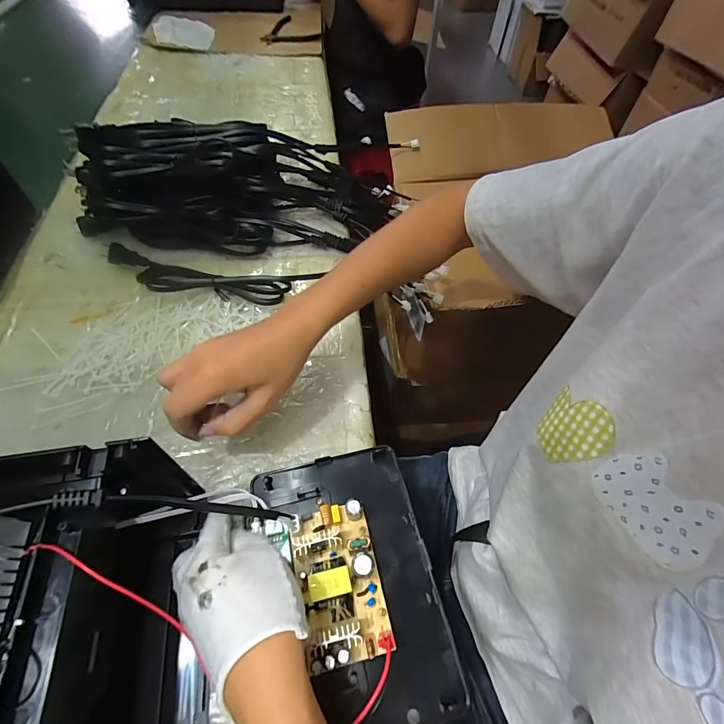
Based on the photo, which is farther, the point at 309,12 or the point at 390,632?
the point at 309,12

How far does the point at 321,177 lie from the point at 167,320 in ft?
0.97

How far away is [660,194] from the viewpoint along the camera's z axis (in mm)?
222

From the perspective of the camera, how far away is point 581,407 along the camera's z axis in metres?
0.25

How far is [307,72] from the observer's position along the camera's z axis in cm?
83.0

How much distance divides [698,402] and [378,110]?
125.6 centimetres

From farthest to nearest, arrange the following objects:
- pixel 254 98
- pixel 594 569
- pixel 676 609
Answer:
pixel 254 98, pixel 594 569, pixel 676 609

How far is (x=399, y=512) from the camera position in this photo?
31.1 centimetres

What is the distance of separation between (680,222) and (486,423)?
77.9 centimetres

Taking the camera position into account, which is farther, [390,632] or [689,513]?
[390,632]

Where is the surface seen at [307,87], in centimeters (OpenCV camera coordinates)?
(-11.3, -56.4, 77.7)

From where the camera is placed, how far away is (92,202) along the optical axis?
0.45 m

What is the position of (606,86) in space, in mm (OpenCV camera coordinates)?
(1175, -1323, 1817)

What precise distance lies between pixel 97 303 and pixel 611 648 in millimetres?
561

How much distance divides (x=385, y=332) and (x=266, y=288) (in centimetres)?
44.6

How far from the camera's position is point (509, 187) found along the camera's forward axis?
0.33 m

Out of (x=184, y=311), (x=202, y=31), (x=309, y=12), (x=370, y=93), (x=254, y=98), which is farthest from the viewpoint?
(x=370, y=93)

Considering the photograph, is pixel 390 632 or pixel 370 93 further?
pixel 370 93

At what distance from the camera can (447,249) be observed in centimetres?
38.4

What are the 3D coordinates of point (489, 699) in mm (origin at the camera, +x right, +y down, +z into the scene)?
(128, 341, 376)

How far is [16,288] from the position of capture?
1.443 ft

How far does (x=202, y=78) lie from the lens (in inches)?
30.23

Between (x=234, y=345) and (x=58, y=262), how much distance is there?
0.35 meters
